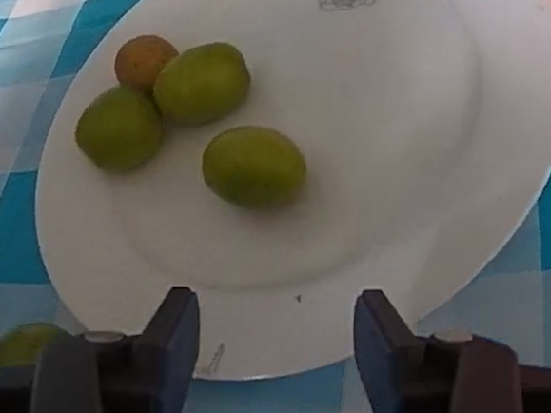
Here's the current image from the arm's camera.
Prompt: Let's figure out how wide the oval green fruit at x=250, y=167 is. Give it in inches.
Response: about 1.4 in

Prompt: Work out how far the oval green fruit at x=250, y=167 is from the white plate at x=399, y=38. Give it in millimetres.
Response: about 77 mm

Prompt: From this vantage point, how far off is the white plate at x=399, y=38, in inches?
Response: about 10.0 in

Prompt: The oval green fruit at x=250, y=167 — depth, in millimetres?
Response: about 223 mm

